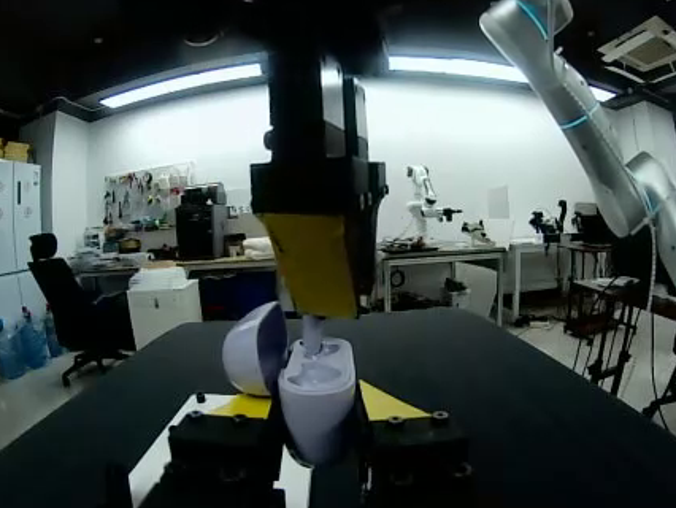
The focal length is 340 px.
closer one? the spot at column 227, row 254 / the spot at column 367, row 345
The spot at column 367, row 345.

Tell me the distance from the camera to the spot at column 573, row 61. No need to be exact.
2.7 m.

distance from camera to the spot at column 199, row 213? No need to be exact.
2.6 m.

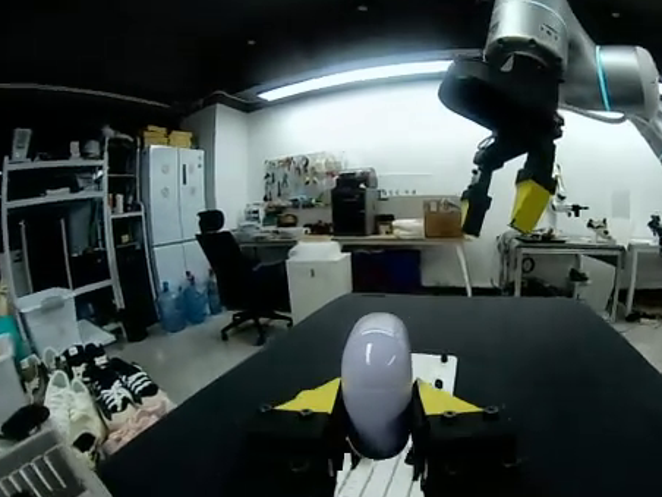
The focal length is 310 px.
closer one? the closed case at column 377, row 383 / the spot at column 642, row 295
The closed case at column 377, row 383.

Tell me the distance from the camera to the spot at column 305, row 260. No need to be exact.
2.4 m.

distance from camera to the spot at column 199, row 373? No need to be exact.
1.9 m.

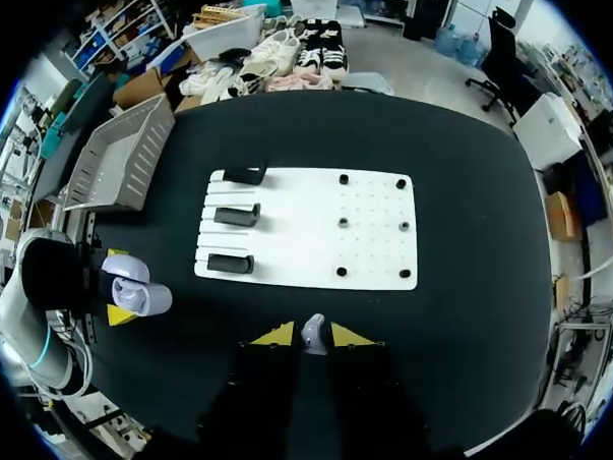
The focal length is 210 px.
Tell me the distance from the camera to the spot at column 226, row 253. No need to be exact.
0.3 m.

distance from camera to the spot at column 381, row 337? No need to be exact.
0.2 m.

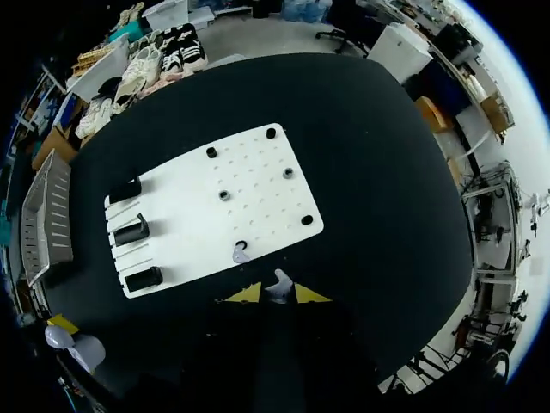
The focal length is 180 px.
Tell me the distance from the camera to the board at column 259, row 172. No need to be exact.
0.2 m.

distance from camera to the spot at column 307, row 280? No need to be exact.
0.2 m.

